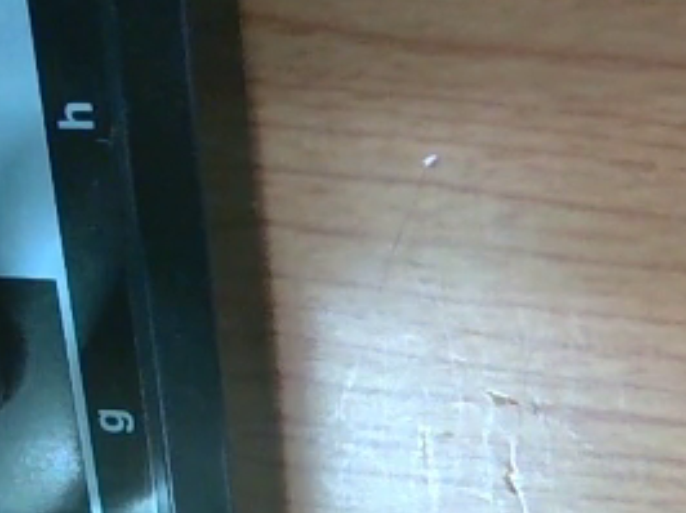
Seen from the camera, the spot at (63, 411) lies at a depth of 0.107 metres.
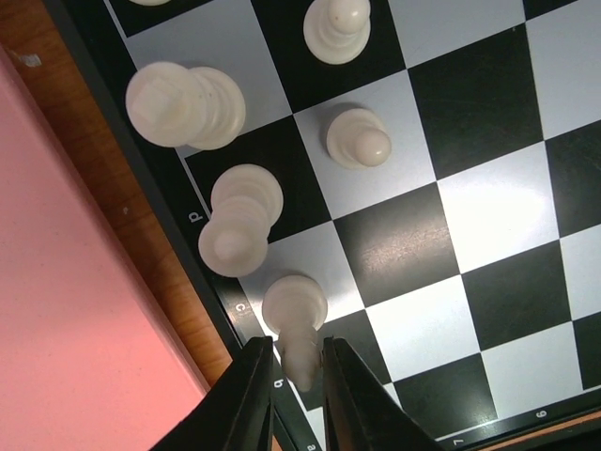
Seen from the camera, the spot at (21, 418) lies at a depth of 0.140 metres.
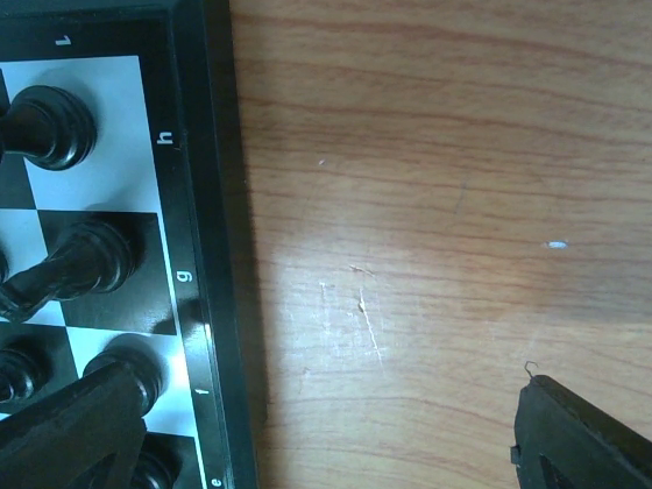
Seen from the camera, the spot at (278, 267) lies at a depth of 0.120 metres.
